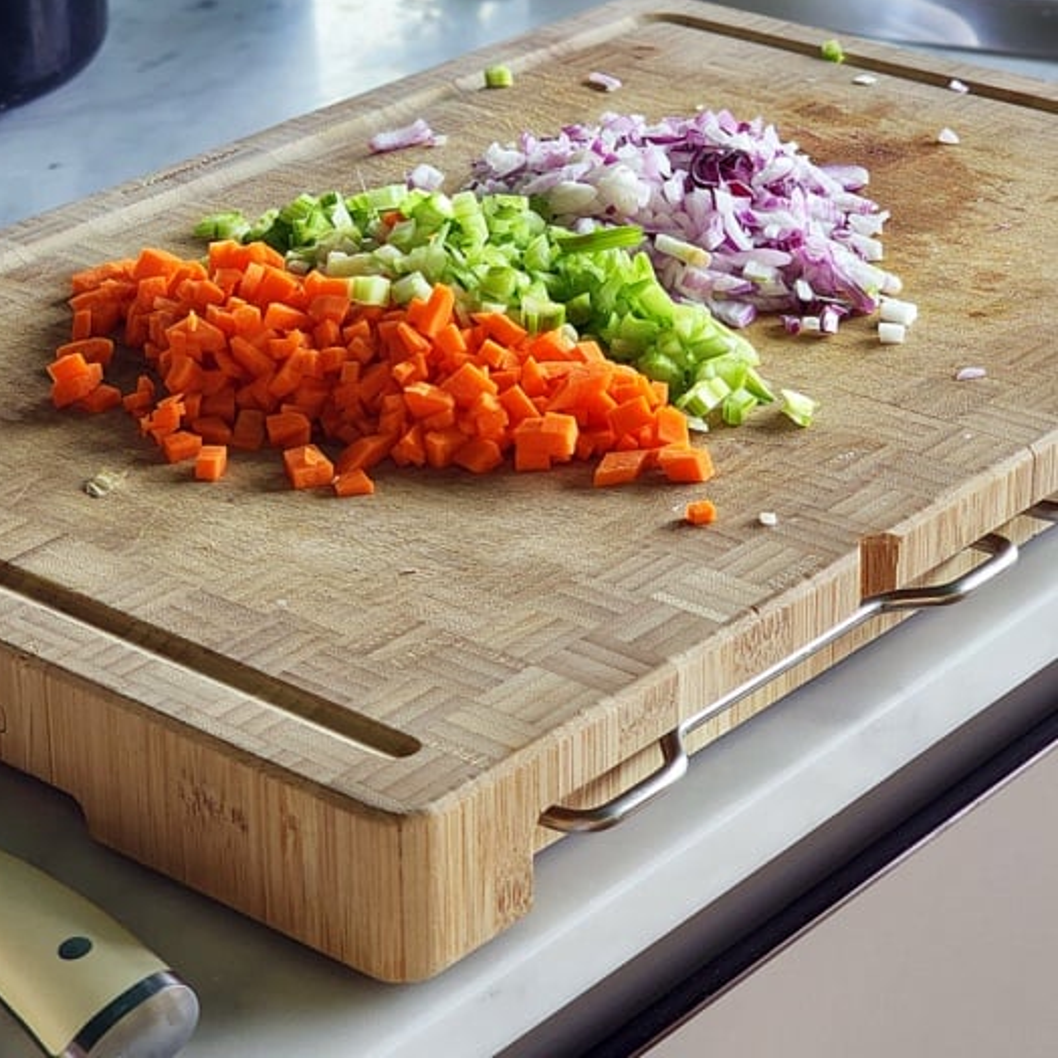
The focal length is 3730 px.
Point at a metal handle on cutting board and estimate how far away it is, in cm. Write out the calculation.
Location: (770, 675)
Opposite edges: (556, 828), (1004, 538)
Apparent size = sqrt((1004 - 556)**2 + (828 - 538)**2) = 534 px
Physical size ~ 11.0 cm
Depth = focal length * physical size / apparent size = 3730 * 11.0 / 534 = 76.8 cm
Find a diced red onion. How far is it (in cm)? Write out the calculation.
Location: (713, 210)
Opposite edges: (491, 146), (899, 279)
Apparent size = sqrt((899 - 491)**2 + (279 - 146)**2) = 429 px
Physical size ~ 10.9 cm
Depth = focal length * physical size / apparent size = 3730 * 10.9 / 429 = 94.8 cm
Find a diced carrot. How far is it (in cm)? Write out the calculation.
Location: (352, 374)
Opposite edges: (73, 326), (709, 459)
Apparent size = sqrt((709 - 73)**2 + (459 - 326)**2) = 650 px
Physical size ~ 15.0 cm
Depth = focal length * physical size / apparent size = 3730 * 15.0 / 650 = 86.1 cm
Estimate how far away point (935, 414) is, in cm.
86.2
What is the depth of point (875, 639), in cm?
83.0
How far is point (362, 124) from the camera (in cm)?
103.8
